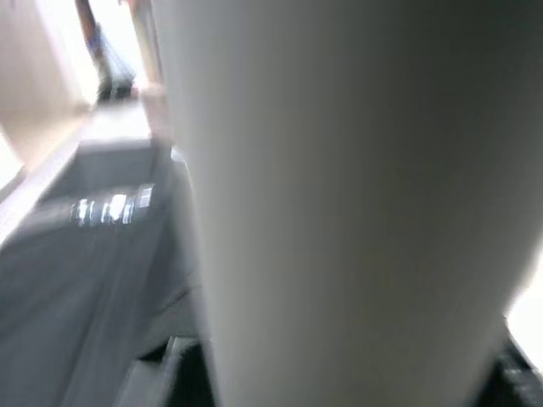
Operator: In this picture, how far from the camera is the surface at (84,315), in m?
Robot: 0.310 meters
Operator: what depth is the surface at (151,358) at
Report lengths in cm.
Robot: 6.3 centimeters
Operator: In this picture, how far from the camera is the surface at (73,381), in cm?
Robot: 25.8 centimeters
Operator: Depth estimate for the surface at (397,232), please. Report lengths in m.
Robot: 0.043 meters
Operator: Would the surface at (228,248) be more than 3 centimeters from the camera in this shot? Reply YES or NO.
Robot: YES
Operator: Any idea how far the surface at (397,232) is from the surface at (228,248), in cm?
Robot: 2.4 centimeters
